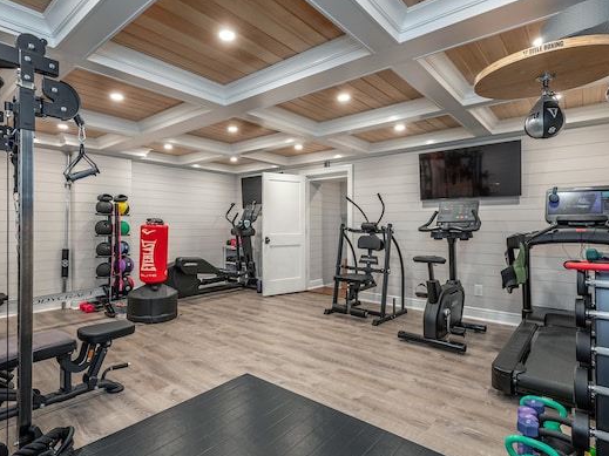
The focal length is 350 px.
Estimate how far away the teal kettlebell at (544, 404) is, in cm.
171.6
